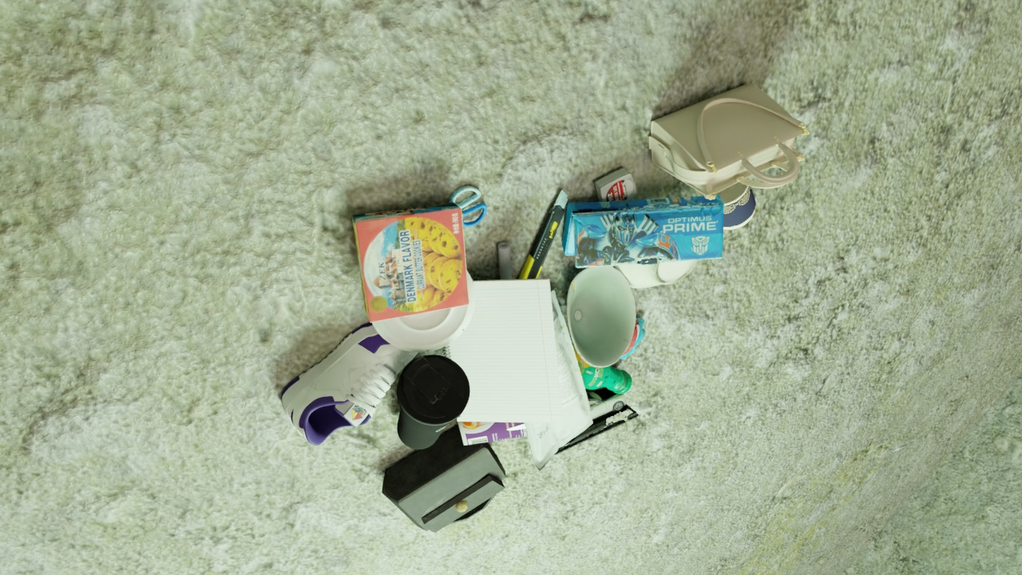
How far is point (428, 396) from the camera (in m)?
1.089
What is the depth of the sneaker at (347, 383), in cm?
108.3
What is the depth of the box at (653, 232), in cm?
112.4
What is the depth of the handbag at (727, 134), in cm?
106.0
